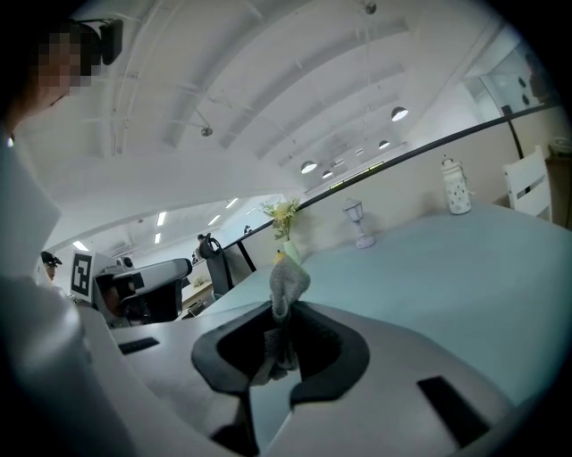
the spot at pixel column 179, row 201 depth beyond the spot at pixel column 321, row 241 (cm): 138
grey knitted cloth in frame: YES
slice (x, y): not visible
